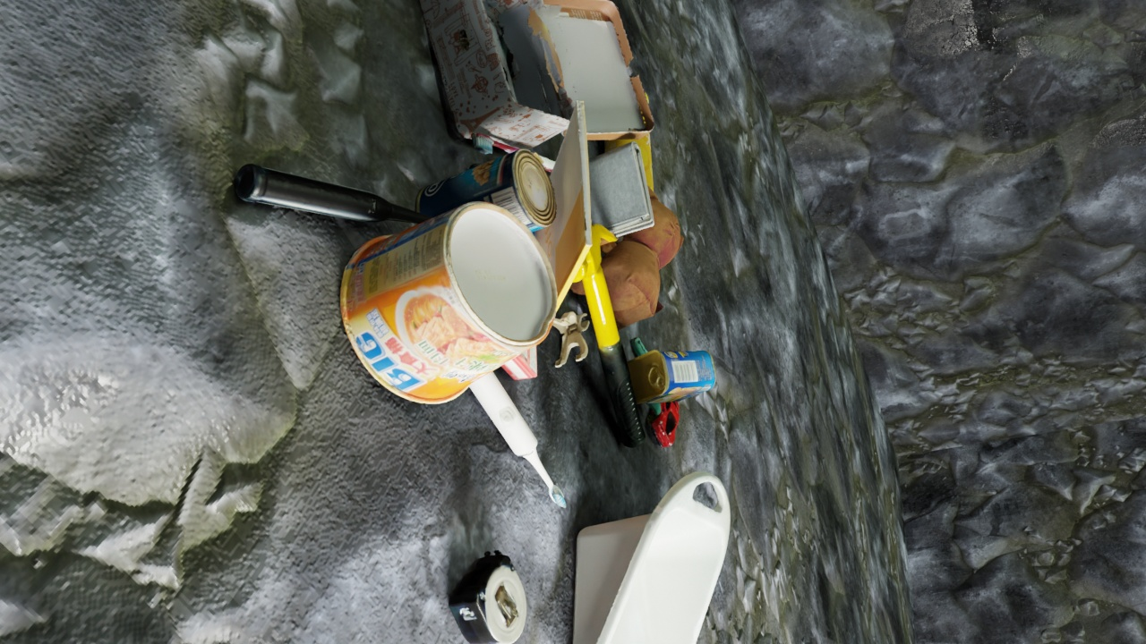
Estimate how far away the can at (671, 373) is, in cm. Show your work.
Opposite edges: (629, 380), (714, 366)
Actual size ~ 10.8 cm
Size in pixels = sqrt((714 - 629)**2 + (380 - 366)**2) = 86 px
Focal length ~ 820 px
Distance = focal length * actual size / size in pixels = 820 * 10.8 / 86 = 103.0 cm
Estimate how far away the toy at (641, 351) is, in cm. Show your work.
Opposite edges: (636, 337), (658, 415)
Actual size ~ 11.1 cm
Size in pixels = sqrt((658 - 636)**2 + (415 - 337)**2) = 81 px
Distance = focal length * actual size / size in pixels = 820 * 11.1 / 81 = 112.4 cm
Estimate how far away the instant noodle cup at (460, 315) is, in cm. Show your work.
Opposite edges: (354, 349), (545, 254)
Actual size ~ 17.2 cm
Size in pixels = sqrt((545 - 354)**2 + (349 - 254)**2) = 213 px
Distance = focal length * actual size / size in pixels = 820 * 17.2 / 213 = 66.2 cm
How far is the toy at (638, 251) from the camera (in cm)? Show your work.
Opposite edges: (660, 201), (619, 327)
Actual size ~ 17.2 cm
Size in pixels = sqrt((660 - 619)**2 + (327 - 201)**2) = 133 px
Distance = focal length * actual size / size in pixels = 820 * 17.2 / 133 = 106.0 cm
